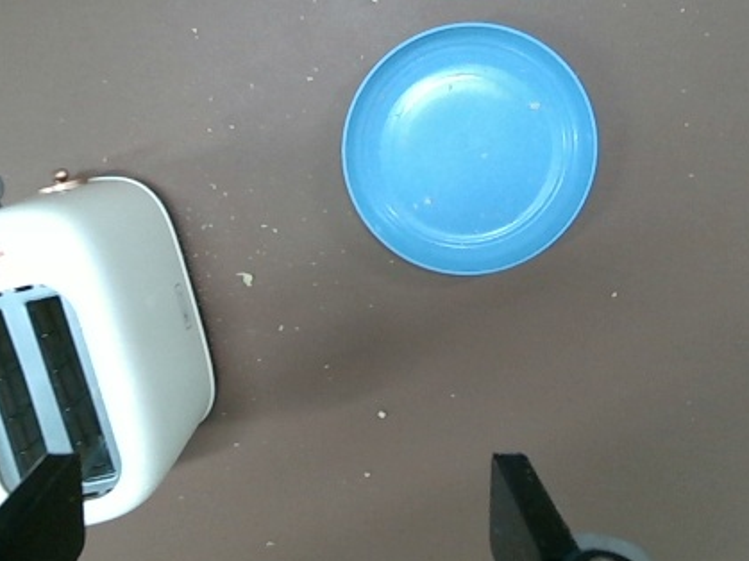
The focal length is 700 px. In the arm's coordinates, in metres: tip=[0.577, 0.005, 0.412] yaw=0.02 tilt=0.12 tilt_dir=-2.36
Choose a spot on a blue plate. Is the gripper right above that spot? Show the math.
Blue plate: at (472, 127)
Where the gripper would land: (366, 195)
Offset right in the picture ~ 0.086 m
Offset up in the picture ~ 0.053 m
Picture right, in the arm's axes = (cos(yaw), sin(yaw)) = (cos(0.02), sin(0.02)) = (1.000, 0.020)
Picture up, in the arm's axes = (-sin(yaw), cos(yaw)) = (-0.020, 1.000)
Move = offset right * picture right + offset up * picture up = 0.086 * (1.000, 0.020) + 0.053 * (-0.020, 1.000) = (0.085, 0.055) m
Target = tip + move = (0.577, 0.005) + (0.085, 0.055) = (0.662, 0.060) m
Distance to move = sqrt(0.085**2 + 0.055**2) = 0.101 m
Lined up (within 0.02 m)? 0.101 >= 0.02, so no
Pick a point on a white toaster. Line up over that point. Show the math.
White toaster: at (70, 345)
Where the gripper would land: (366, 195)
Offset right in the picture ~ -0.204 m
Offset up in the picture ~ -0.087 m
Picture right, in the arm's axes = (cos(yaw), sin(yaw)) = (cos(0.02), sin(0.02)) = (1.000, 0.020)
Picture up, in the arm's axes = (-sin(yaw), cos(yaw)) = (-0.020, 1.000)
Move = offset right * picture right + offset up * picture up = -0.204 * (1.000, 0.020) + (-0.087) * (-0.020, 1.000) = (-0.202, -0.091) m
Target = tip + move = (0.577, 0.005) + (-0.202, -0.091) = (0.375, -0.086) m
Distance to move = sqrt((-0.202)**2 + (-0.091)**2) = 0.222 m
Lined up to begin with (within 0.02 m)? 0.222 >= 0.02, so no
